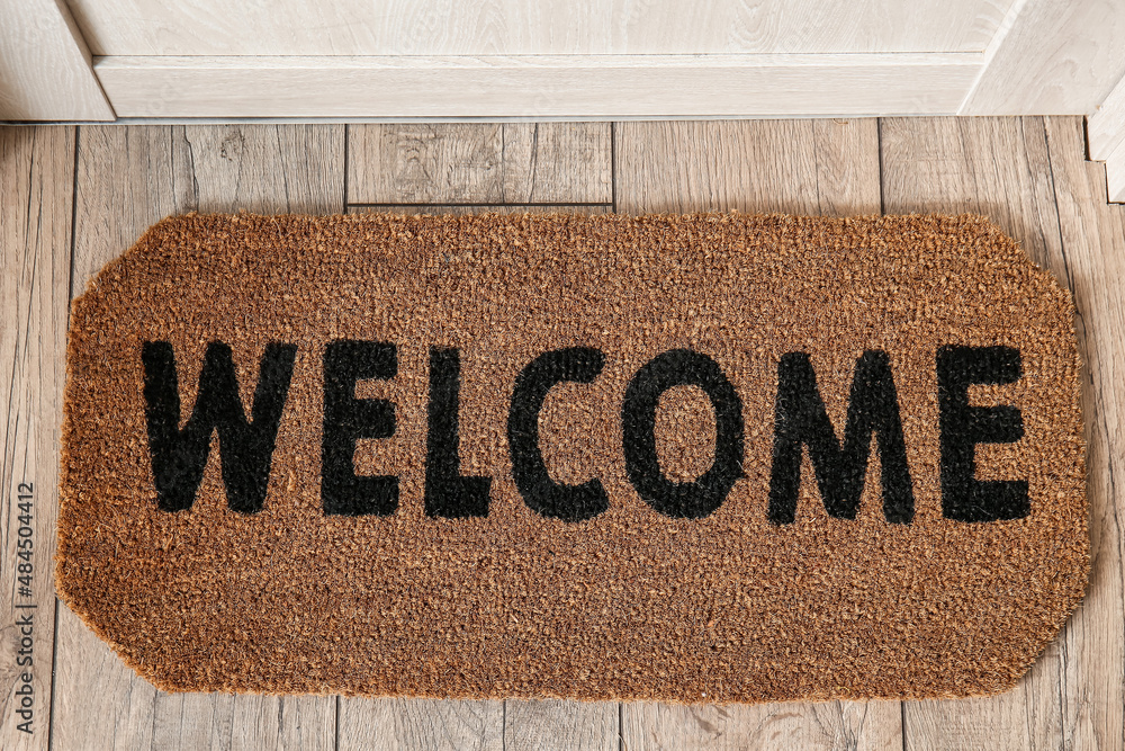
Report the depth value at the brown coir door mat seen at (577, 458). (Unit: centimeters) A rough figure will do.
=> 70 centimeters
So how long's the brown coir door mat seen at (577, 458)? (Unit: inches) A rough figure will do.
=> 29 inches
